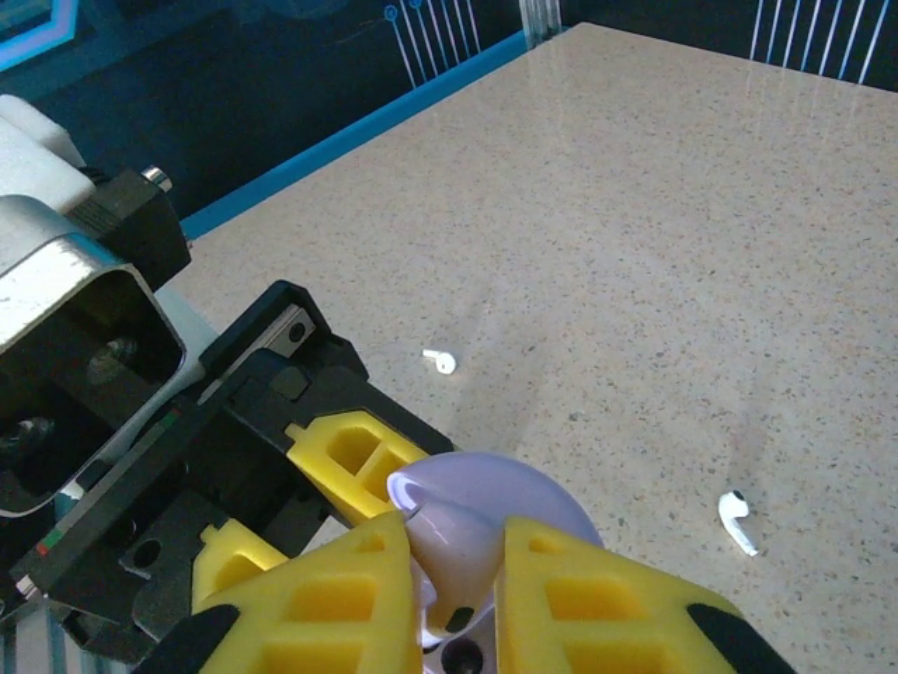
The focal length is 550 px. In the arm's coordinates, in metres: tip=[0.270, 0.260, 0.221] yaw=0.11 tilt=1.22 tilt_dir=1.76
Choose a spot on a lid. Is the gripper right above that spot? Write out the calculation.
Lid: at (526, 492)
Where the gripper would land: (459, 546)
Offset right in the picture ≈ 0.012 m
Offset up in the picture ≈ 0.010 m
Picture right, in the arm's axes = (cos(yaw), sin(yaw)) = (cos(0.11), sin(0.11)) = (0.994, 0.110)
Picture up, in the arm's axes = (-sin(yaw), cos(yaw)) = (-0.110, 0.994)
Move = offset right · picture right + offset up · picture up = 0.012 · (0.994, 0.110) + 0.010 · (-0.110, 0.994) = (0.011, 0.011) m
Target = tip + move = (0.270, 0.260) + (0.011, 0.011) = (0.281, 0.271) m
Length of the move = √(0.011² + 0.011²) = 0.016 m
Lined up (within 0.02 m)? 0.016 < 0.02, so yes
